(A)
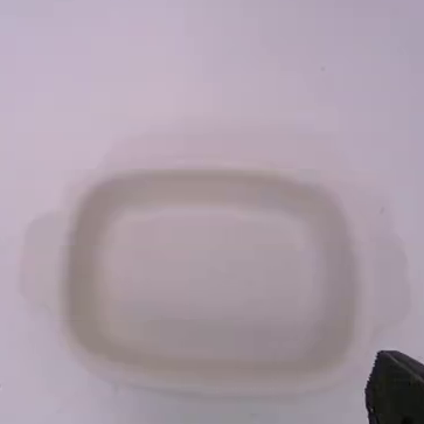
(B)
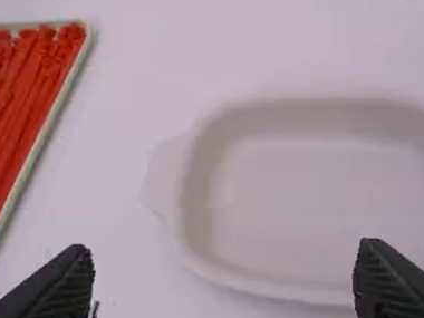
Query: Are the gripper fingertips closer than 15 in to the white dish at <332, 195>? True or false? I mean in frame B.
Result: true
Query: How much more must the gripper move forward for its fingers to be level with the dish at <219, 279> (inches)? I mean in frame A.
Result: about 7.9 in
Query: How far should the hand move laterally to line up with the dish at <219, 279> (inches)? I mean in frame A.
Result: right 1.9 in
